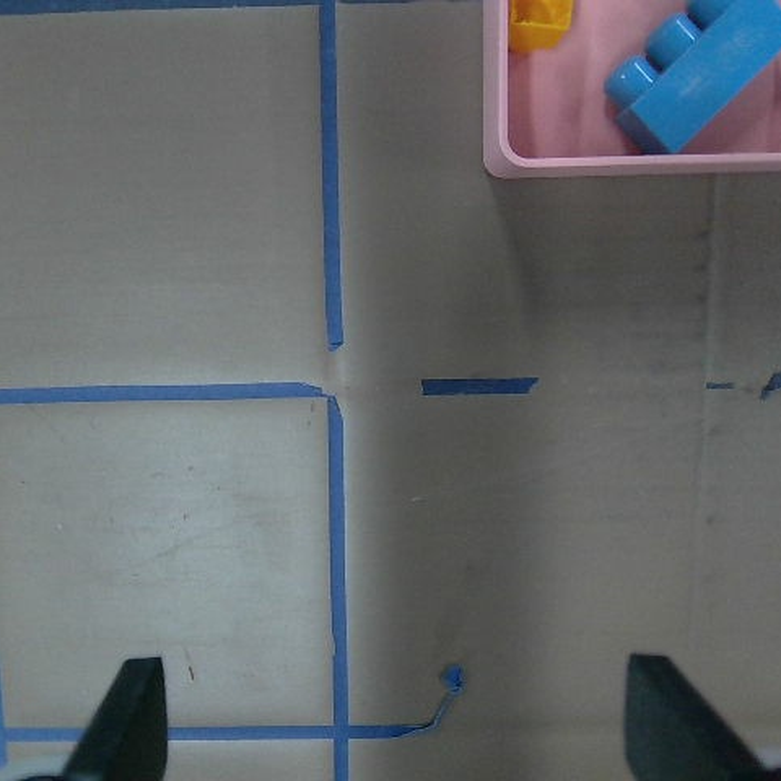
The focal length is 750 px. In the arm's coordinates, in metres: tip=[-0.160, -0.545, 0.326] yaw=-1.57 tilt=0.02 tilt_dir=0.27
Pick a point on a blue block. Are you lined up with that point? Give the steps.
Blue block: at (706, 52)
Going straight down, the gripper lands at: (366, 432)
Error right in the image ≈ 0.192 m
Error up in the image ≈ 0.218 m
Image right, in the arm's axes = (cos(yaw), sin(yaw)) = (cos(-1.57), sin(-1.57)) = (0.001, -1.000)
Image up, in the arm's axes = (-sin(yaw), cos(yaw)) = (1.000, 0.001)
Move = error right * image right + error up * image up = 0.192 * (0.001, -1.000) + 0.218 * (1.000, 0.001) = (0.218, -0.192) m
New position = tip + move = (-0.160, -0.545) + (0.218, -0.192) = (0.058, -0.737) m
Distance to move = sqrt(0.218^2 + (-0.192)^2) = 0.290 m
Lined up (within 0.02 m)? 0.290 >= 0.02, so no
